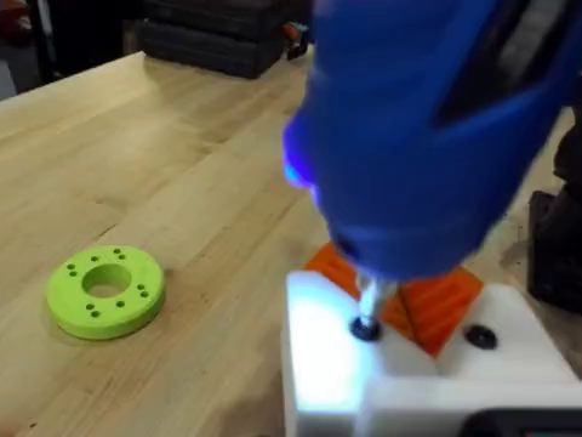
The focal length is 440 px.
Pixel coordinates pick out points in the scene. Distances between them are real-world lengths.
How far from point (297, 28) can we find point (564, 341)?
744mm

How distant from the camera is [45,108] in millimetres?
606

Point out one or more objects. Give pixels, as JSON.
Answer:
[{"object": "orange wedge", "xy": [434, 302]}]

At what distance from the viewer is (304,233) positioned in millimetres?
459

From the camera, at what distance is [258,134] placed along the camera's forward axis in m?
0.62

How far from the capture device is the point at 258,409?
11.79 inches

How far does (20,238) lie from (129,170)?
0.15 metres

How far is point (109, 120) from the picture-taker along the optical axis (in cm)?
60.0

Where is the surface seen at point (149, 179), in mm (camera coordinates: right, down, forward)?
(-163, -45, 501)

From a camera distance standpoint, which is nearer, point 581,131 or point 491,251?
point 581,131

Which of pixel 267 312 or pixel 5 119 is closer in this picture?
pixel 267 312

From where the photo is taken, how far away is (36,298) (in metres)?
0.35

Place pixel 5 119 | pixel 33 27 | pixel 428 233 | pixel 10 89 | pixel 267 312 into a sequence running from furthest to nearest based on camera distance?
pixel 33 27 > pixel 10 89 > pixel 5 119 > pixel 267 312 > pixel 428 233

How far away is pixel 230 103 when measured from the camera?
69.7 cm

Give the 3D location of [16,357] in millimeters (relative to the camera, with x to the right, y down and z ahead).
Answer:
(-195, 99, 303)

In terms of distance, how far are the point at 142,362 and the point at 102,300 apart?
2.24 inches

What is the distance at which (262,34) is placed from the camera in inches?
29.89

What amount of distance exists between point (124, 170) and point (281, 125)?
24.7 cm
